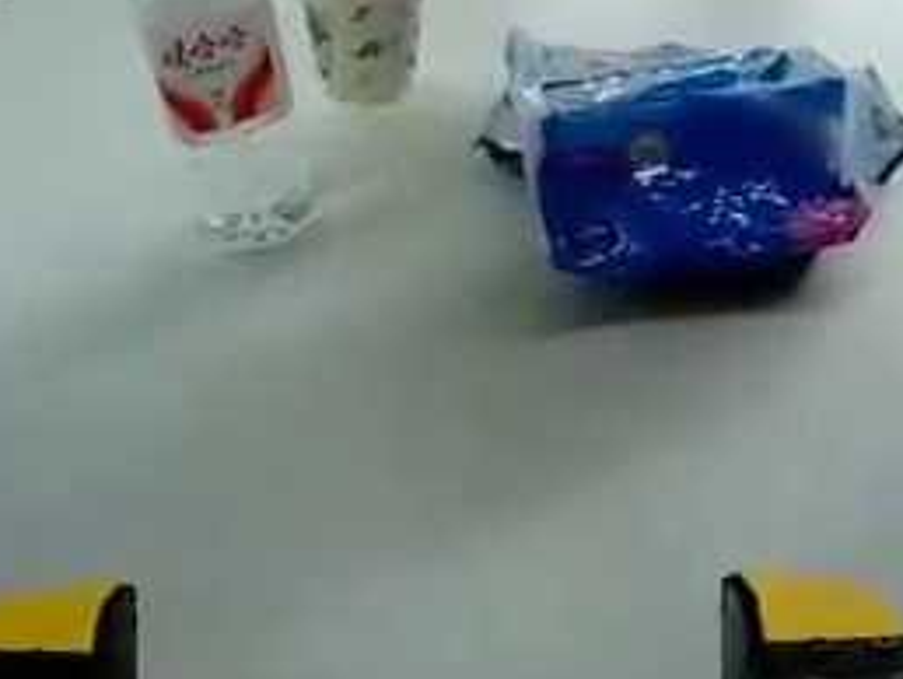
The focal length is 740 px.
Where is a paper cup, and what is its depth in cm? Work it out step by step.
Position in the image: (362, 15)
Opposite edges: (311, 31), (419, 40)
Size in the image = sqrt((419 - 311)**2 + (40 - 31)**2) = 108 px
Physical size ~ 5.4 cm
Depth = focal length * physical size / size in the image = 740 * 5.4 / 108 = 37.0 cm
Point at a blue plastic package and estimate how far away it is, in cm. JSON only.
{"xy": [673, 162], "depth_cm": 27.6}
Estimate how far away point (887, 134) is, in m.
0.301
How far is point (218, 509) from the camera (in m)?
0.223
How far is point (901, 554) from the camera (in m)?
0.173
